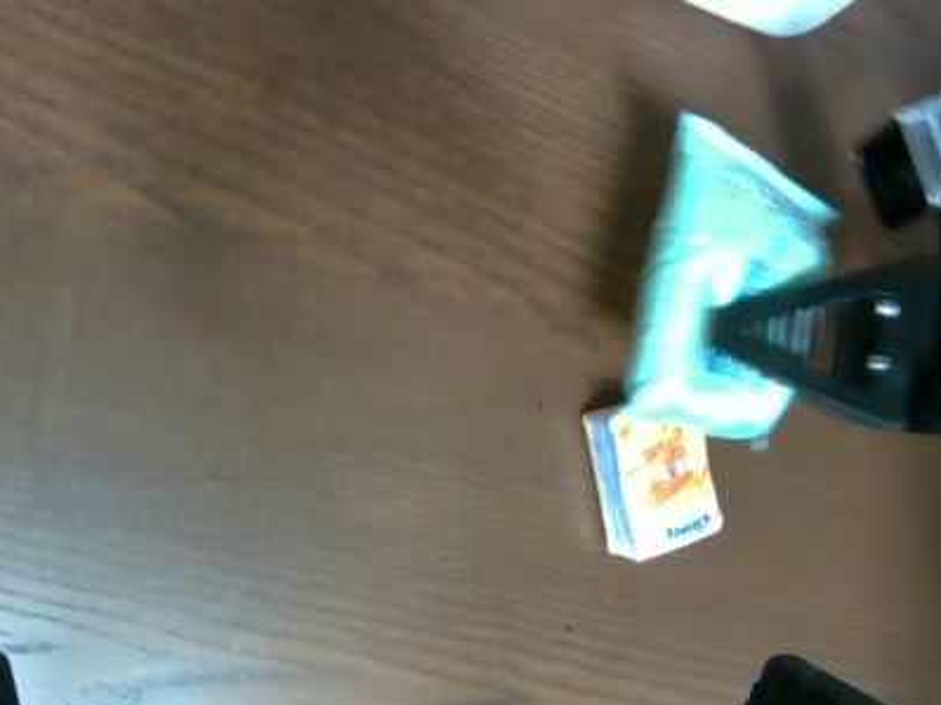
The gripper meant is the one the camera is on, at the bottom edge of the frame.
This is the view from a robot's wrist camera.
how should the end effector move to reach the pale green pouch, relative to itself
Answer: 149 mm to the right, 9 mm up, 248 mm forward
